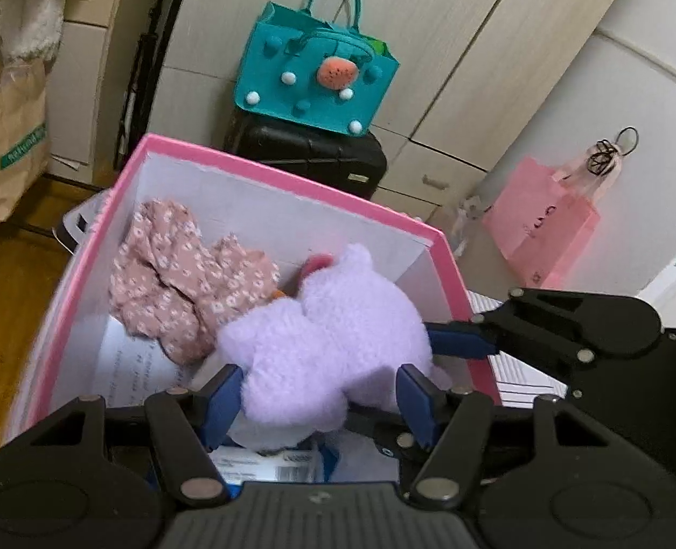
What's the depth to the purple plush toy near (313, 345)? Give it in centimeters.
Depth: 15.9 centimeters.
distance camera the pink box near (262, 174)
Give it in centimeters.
Roughly 22.5 centimeters from the viewpoint.
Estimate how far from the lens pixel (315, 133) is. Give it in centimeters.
The camera is 81.1 centimeters from pixel (315, 133).
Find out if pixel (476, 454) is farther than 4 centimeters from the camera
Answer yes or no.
Yes.
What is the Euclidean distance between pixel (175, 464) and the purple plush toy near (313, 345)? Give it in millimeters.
About 96 millimeters, straight-line.
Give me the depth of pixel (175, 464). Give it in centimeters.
It's about 6.5 centimeters away.
